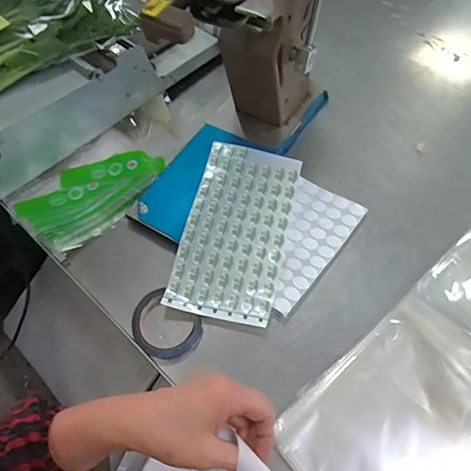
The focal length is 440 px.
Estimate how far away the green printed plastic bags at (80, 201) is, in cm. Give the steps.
Endpoints: (41, 240), (161, 157)
True size ≈ 21.8 cm
Size in pixels = √((161 − 41)² + (240 − 157)²) = 146 px
Distance from the camera = focal length × true size ÷ size in pixels = 440 × 21.8 ÷ 146 = 65.7 cm
